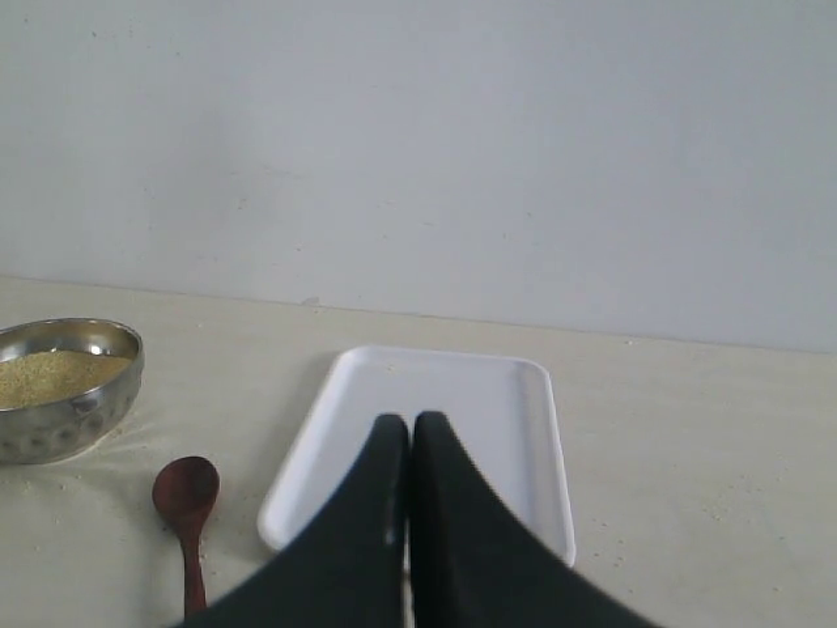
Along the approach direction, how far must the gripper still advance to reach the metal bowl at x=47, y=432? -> 27.2 centimetres
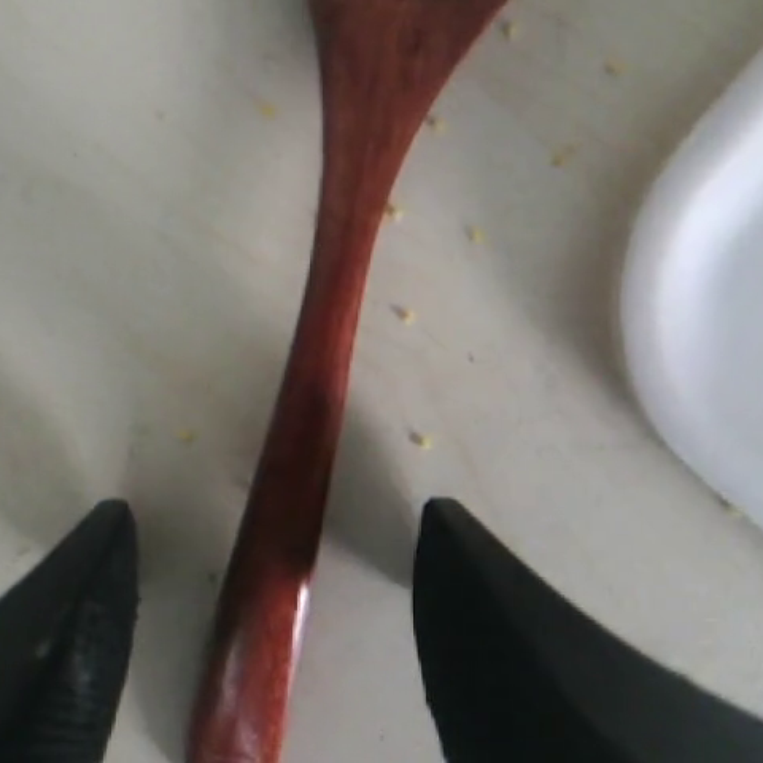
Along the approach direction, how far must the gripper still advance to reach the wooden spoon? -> 2.1 centimetres
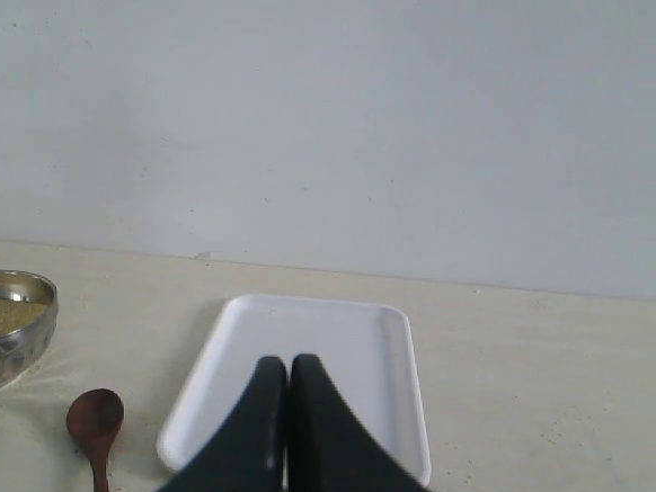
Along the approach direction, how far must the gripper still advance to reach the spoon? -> 25.5 centimetres
